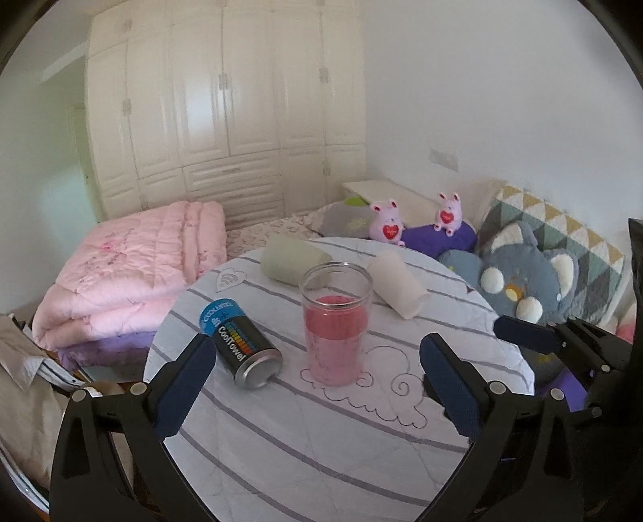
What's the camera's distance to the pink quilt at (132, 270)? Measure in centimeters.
74.0 centimeters
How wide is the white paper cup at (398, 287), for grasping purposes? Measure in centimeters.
6.0 centimeters
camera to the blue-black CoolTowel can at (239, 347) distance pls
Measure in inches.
9.4 inches
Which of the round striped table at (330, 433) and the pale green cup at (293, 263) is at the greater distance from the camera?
the pale green cup
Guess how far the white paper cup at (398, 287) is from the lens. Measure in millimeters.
331 millimeters
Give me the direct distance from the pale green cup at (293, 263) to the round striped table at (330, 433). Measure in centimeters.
24.9 centimeters
